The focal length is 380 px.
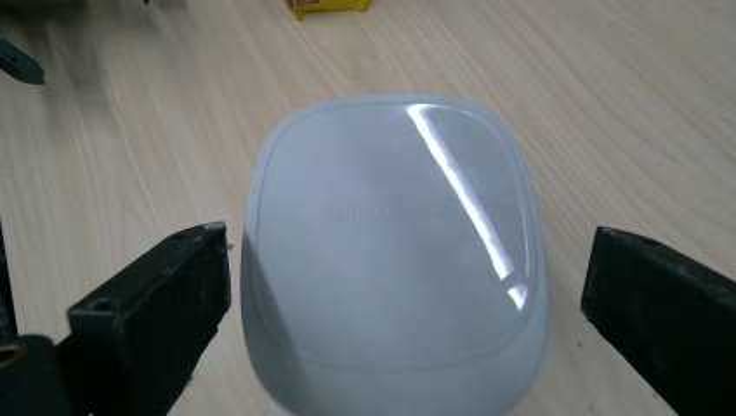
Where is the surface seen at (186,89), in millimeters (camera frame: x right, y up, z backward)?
(-127, 83, -263)

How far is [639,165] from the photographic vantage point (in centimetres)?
22.5

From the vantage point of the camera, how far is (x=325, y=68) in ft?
0.86

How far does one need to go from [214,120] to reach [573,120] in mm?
234

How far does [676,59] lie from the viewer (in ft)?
0.83

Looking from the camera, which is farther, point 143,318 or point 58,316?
point 58,316

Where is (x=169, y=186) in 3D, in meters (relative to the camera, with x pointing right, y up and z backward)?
(-0.123, 0.013, -0.233)

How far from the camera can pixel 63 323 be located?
0.666 ft

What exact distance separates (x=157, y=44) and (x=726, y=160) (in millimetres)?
388

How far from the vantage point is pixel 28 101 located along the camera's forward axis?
265 mm

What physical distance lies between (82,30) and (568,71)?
362mm

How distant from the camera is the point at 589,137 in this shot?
23.3 centimetres

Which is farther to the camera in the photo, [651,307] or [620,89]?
[620,89]

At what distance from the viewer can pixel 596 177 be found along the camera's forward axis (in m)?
0.22

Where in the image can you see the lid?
[394, 252]

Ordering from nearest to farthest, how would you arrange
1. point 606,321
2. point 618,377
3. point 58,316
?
1. point 606,321
2. point 618,377
3. point 58,316

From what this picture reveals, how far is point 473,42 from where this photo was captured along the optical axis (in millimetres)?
267

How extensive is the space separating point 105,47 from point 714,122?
42.3 centimetres
